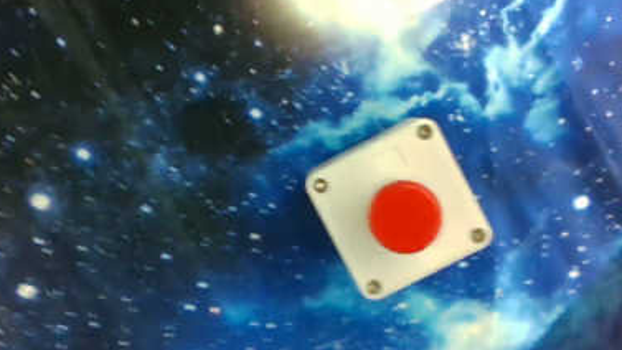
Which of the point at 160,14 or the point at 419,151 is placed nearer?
the point at 419,151

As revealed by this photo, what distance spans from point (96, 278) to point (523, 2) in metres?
0.297

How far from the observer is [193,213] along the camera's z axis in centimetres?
44.0

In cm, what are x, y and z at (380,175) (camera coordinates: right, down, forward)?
(3.4, 0.0, 37.2)

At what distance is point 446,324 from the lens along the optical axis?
449 mm

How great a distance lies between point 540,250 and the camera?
1.466ft

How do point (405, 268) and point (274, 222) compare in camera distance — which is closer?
point (405, 268)

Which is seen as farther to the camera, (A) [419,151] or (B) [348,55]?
(B) [348,55]

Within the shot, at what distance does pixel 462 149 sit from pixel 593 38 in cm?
9.6

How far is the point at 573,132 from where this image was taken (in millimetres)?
442

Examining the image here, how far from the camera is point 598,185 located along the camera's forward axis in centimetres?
44.4

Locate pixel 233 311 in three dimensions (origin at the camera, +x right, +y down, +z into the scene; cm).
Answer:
(-4.7, 8.2, 44.5)

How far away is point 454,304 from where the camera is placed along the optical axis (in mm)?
448

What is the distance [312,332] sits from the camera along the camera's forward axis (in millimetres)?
447

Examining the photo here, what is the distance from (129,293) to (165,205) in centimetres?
5.8

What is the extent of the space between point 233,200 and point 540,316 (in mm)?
195

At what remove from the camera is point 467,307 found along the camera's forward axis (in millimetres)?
448

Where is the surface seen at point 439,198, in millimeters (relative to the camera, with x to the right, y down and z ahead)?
(64, 12, 373)

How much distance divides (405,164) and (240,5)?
141 millimetres

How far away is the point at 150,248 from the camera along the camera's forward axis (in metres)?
0.441

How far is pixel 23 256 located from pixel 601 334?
347 mm
